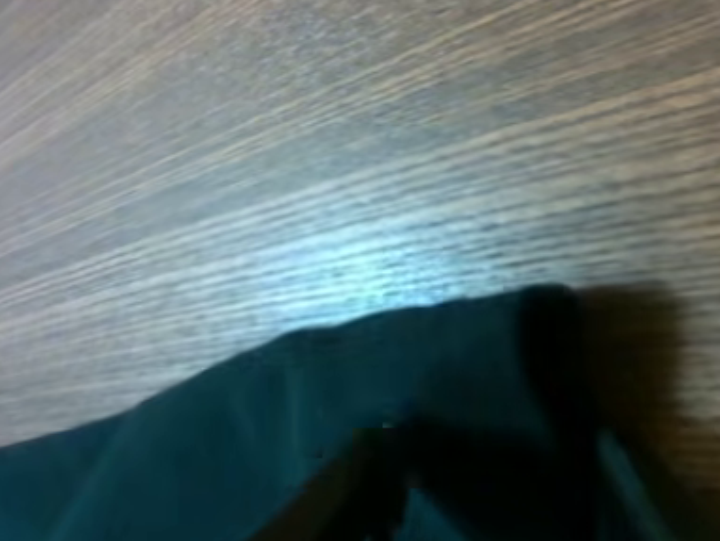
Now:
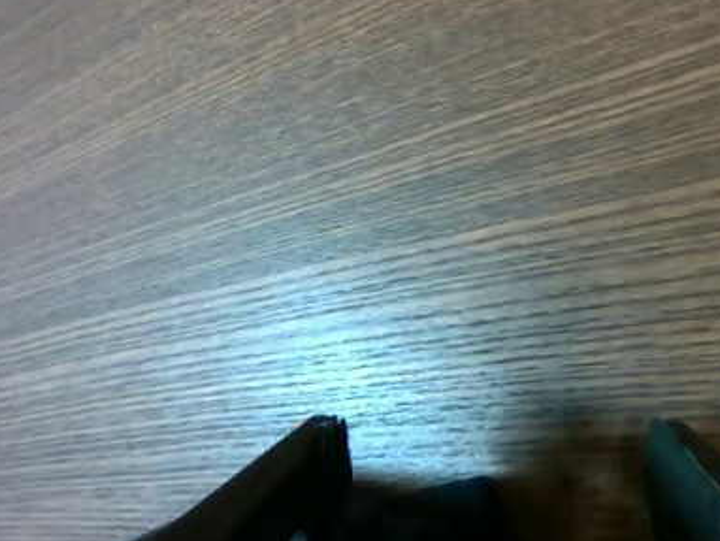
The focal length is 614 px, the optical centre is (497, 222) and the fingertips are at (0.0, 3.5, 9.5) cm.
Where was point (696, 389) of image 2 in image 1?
[710, 283]
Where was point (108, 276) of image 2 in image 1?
[142, 204]
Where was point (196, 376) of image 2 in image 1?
[226, 293]
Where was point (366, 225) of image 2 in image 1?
[380, 136]
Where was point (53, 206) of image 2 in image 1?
[91, 141]
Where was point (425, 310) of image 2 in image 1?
[438, 217]
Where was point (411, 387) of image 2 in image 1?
[426, 294]
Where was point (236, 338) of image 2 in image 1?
[261, 255]
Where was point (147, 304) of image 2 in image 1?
[179, 228]
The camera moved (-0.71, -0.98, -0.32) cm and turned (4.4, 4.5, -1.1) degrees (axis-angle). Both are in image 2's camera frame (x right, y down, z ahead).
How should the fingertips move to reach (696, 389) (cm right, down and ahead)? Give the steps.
Same point in image 1: (710, 283)
Lens distortion: small
Corrected for the turn = (710, 283) rotated by (-4.4, -4.5, 1.1) degrees = (658, 333)
Shift in y = 333 - 389 = -56 px
Pixels from centre = 333 - 222 = 111 px
Depth = (focal length * move down - pixels from centre * move ahead) / shift = (614 * (-0.98) - 111 * (-0.32)) / (-56) = (-601.72 - (-35.52)) / (-56) = -566.2 / (-56) = 10.1 cm
Right of the camera = (x - centre x) * depth / focal length = (696 - 497) * 10.1 / 614 = 3.3 cm
Down from the camera = (y - centre y) * depth / focal length = (389 - 222) * 10.1 / 614 = 2.7 cm
From the fingertips = (right, down, depth) - fingertips = (3.3, 2.7, 10.1) - (0.0, 3.5, 9.5) = (3.3, -0.8, 0.6) cm
Would closing now pinch that exact spot? maybe
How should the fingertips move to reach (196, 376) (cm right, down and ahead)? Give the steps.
Same point in image 1: (226, 293)
Lens distortion: small
Corrected for the turn = (226, 293) rotated by (-4.4, -4.5, 1.1) degrees = (161, 339)
Shift in y = 339 - 376 = -37 px
Pixels from centre = 339 - 222 = 117 px
Depth = (focal length * move down - pixels from centre * move ahead) / shift = (614 * (-0.98) - 117 * (-0.32)) / (-37) = (-601.72 - (-37.44)) / (-37) = -564.28 / (-37) = 15.3 cm
Right of the camera = (x - centre x) * depth / focal length = (196 - 497) * 15.3 / 614 = -7.5 cm
Down from the camera = (y - centre y) * depth / focal length = (376 - 222) * 15.3 / 614 = 3.8 cm
From the fingertips = (right, down, depth) - fingertips = (-7.5, 3.8, 15.3) - (0.0, 3.5, 9.5) = (-7.5, 0.3, 5.8) cm
Would closing now pinch that exact spot? no
